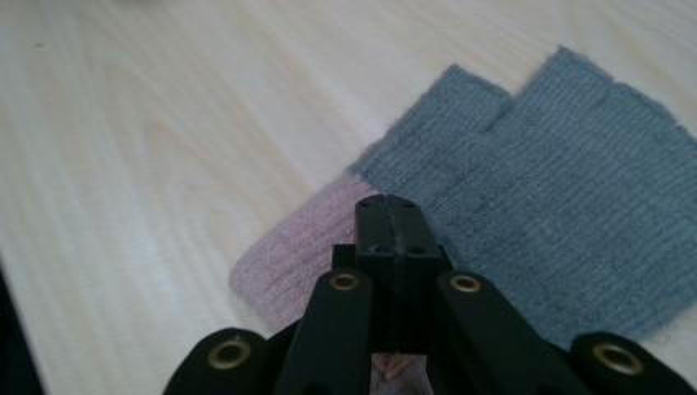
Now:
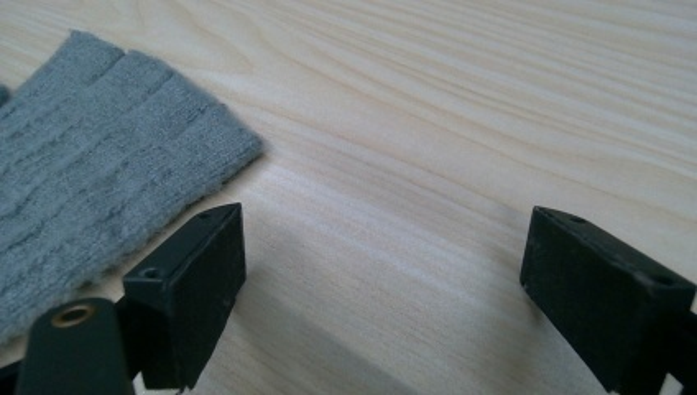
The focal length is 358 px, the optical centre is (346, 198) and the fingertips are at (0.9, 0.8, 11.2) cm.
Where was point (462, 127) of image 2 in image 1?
out of view
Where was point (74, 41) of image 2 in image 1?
[566, 60]
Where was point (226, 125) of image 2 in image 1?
out of view
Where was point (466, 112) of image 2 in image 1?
out of view
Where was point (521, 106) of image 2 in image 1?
out of view
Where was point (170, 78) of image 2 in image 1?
[677, 132]
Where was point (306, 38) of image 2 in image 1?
out of view
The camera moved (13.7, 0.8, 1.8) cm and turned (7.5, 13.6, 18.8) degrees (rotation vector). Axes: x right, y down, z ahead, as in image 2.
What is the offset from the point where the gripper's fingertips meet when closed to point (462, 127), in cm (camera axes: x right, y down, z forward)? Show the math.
In image 1: out of view, so can't triangulate
Depth ≈ 12.9 cm
Right of the camera = (x - centre x) × depth / focal length = (462 - 346) × 12.9 / 358 = 4.2 cm
Down from the camera = (y - centre y) × depth / focal length = (127 - 198) × 12.9 / 358 = -2.6 cm
From the fingertips = (right, down, depth) - fingertips = (4.2, -2.6, 12.9) - (0.9, 0.8, 11.2) = (3.3, -3.4, 1.7) cm
Between the fingers? no
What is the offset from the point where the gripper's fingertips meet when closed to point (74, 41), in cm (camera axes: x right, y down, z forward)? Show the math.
In image 1: (566, 60)
Lens distortion: small
Without the rotation = (566, 60) rotated by (-7.5, -13.6, -18.8) degrees = (417, 79)
Shift in x = 417 - 74 = 343 px
Pixels from centre = 417 - 346 = 71 px
Depth = (focal length × move right - pixels from centre × move ahead) / shift = (358 × 13.7 - 71 × 1.8) / 343 = (4904.6 - 127.8) / 343 = 4776.8 / 343 = 13.9 cm
Right of the camera = (x - centre x) × depth / focal length = (74 - 346) × 13.9 / 358 = -10.6 cm
Down from the camera = (y - centre y) × depth / focal length = (41 - 198) × 13.9 / 358 = -6.1 cm
From the fingertips = (right, down, depth) - fingertips = (-10.6, -6.1, 13.9) - (0.9, 0.8, 11.2) = (-11.5, -6.9, 2.7) cm
Between the fingers? no
